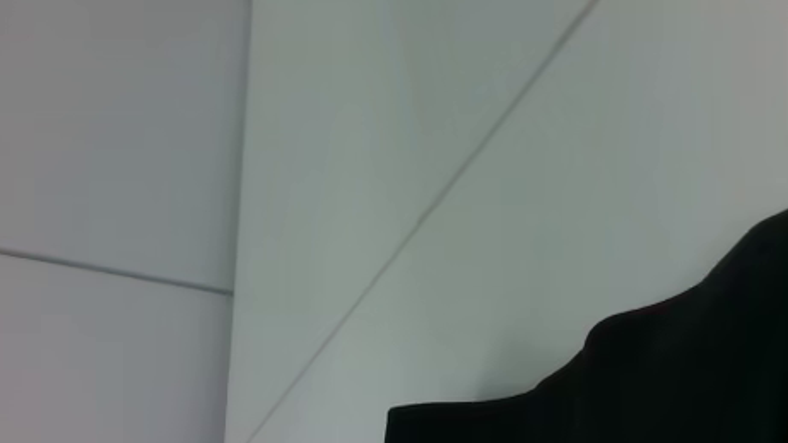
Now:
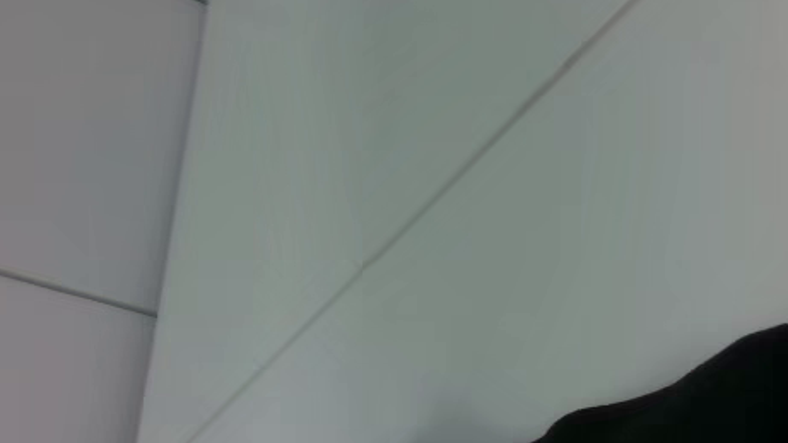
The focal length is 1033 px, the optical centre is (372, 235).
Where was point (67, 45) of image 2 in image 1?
[121, 41]
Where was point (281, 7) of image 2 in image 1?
out of view
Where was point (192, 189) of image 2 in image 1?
[254, 168]
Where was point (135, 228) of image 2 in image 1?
[204, 211]
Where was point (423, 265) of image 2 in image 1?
[475, 208]
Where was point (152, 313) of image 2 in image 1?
[229, 292]
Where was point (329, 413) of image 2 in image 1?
[400, 361]
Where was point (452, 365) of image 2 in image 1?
[510, 298]
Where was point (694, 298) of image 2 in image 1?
[733, 199]
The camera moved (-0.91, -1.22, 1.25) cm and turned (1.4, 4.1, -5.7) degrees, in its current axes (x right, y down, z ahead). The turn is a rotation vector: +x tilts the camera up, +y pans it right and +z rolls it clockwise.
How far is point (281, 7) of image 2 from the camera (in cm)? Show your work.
Match in image 1: out of view, so can't triangulate
Depth by eye ≈ 87.9 cm
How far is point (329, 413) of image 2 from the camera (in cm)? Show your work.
Match in image 1: (400, 361)
Lens distortion: small
With the camera's turn undone = (400, 361) rotated by (-1.4, -4.1, 5.7) degrees = (312, 385)
Parallax in y = 385 - 413 = -28 px
Pixels from centre = 385 - 235 = 150 px
Depth = (focal length · move down - pixels from centre · move ahead) / parallax = (1033 · (-1.22) - 150 · 1.25) / (-28) = (-1260.26 - 187.5) / (-28) = -1447.76 / (-28) = 51.7 cm
